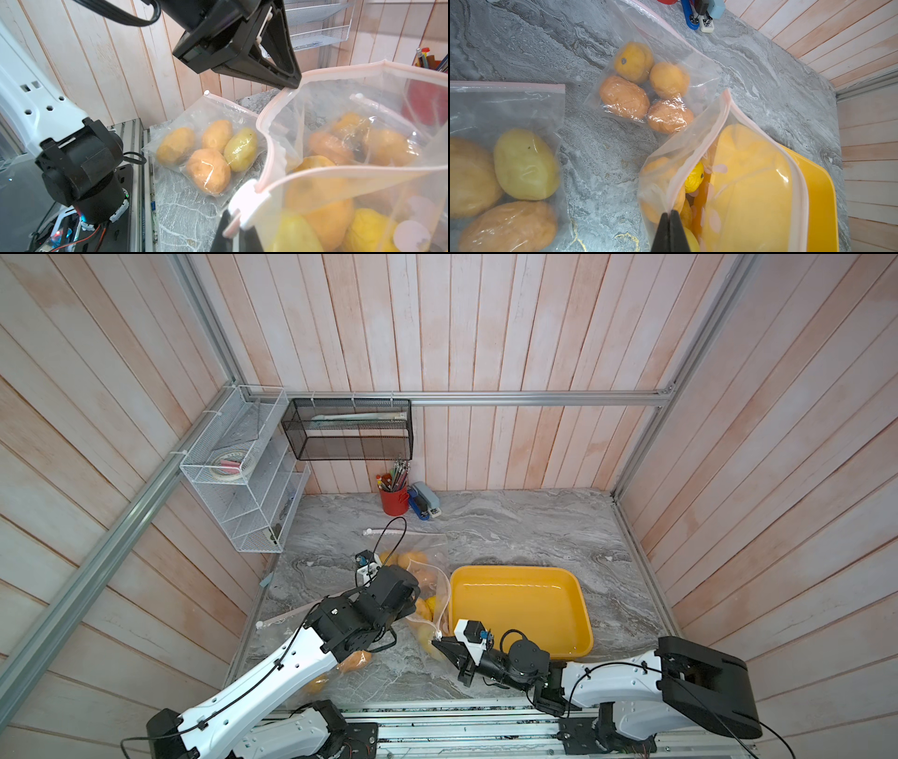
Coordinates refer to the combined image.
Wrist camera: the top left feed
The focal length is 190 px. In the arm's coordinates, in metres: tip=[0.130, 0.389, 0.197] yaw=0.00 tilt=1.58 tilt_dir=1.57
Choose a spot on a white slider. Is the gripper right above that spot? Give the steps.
White slider: pixel (248, 201)
Where the gripper would land: (238, 220)
Offset right in the image ≈ 0.007 m
Offset up in the image ≈ -0.005 m (as if seen from straight overhead; perspective puts the point's pixel above the landing spot)
Image right, in the arm's axes = (cos(yaw), sin(yaw)) = (cos(0.00), sin(0.00)) = (1.000, 0.000)
Image up, in the arm's axes = (-sin(yaw), cos(yaw)) = (0.000, 1.000)
Move = offset right * image right + offset up * image up = 0.007 * (1.000, 0.000) + (-0.005) * (0.000, 1.000) = (0.007, -0.005) m
New position = tip + move = (0.130, 0.389) + (0.007, -0.005) = (0.137, 0.384) m
Distance to move = sqrt(0.007^2 + (-0.005)^2) = 0.009 m
Lined up (within 0.02 m)? 0.009 < 0.02, so yes
